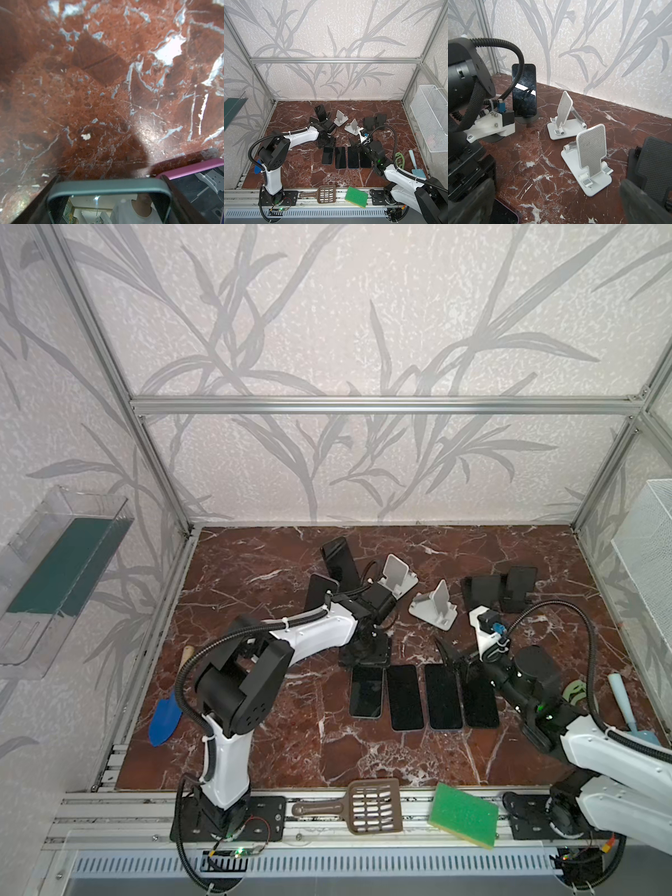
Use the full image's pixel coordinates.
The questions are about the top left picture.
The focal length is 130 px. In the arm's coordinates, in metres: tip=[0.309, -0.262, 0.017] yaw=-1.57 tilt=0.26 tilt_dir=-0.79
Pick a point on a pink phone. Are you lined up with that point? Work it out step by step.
Pink phone: pixel (193, 168)
Spot straight below the gripper: (109, 174)
Error right in the picture ≈ 0.068 m
Error up in the picture ≈ 0.002 m
Picture right, in the arm's axes = (cos(yaw), sin(yaw)) = (cos(-1.57), sin(-1.57)) = (0.001, -1.000)
Picture up, in the arm's axes = (-sin(yaw), cos(yaw)) = (1.000, 0.001)
Move = error right * picture right + error up * picture up = 0.068 * (0.001, -1.000) + 0.002 * (1.000, 0.001) = (0.002, -0.068) m
New position = tip + move = (0.309, -0.262) + (0.002, -0.068) = (0.311, -0.330) m
Length of the move = sqrt(0.002^2 + (-0.068)^2) = 0.068 m
Lined up (within 0.02 m)? 0.068 >= 0.02, so no
